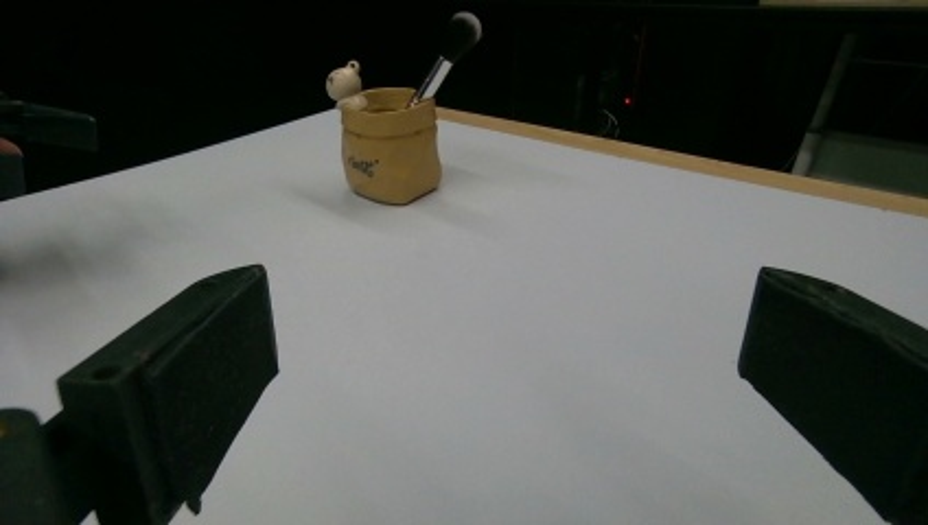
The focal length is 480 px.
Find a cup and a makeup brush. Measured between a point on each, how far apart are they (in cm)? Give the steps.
Cup: at (390, 162), depth ≈ 36.9 cm
Makeup brush: at (462, 33), depth ≈ 35.0 cm
Gap in the image plane ≈ 10.7 cm
Depth gap = 36.9 − 35.0 = 1.9 cm
Distance = √(gap in the image plane² + depth gap²) = √(10.7² + 1.9²) = 10.9 cm
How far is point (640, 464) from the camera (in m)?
0.18
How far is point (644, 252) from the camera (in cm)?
31.0
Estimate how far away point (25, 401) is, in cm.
22.8
